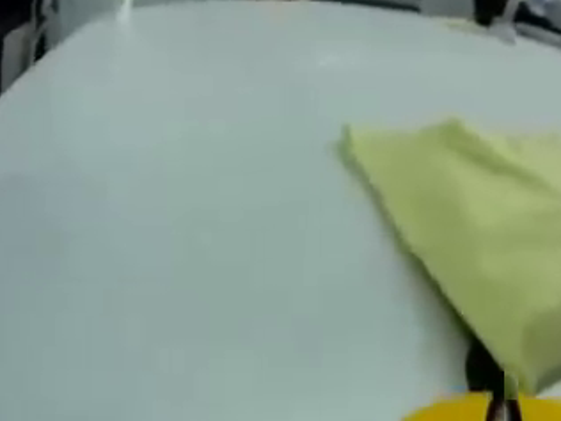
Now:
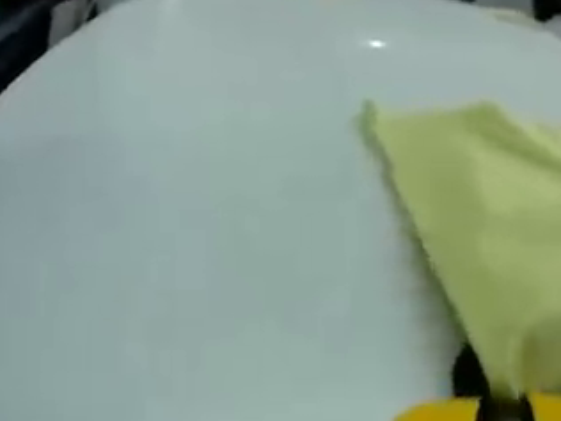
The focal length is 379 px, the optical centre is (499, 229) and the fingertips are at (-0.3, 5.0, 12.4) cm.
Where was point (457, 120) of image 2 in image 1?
[434, 140]
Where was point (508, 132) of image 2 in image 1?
[480, 148]
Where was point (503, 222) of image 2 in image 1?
[490, 235]
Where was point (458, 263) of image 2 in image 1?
[457, 275]
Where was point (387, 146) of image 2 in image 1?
[368, 168]
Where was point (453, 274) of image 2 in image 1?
[453, 285]
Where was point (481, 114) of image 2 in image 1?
[453, 132]
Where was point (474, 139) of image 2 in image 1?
[451, 157]
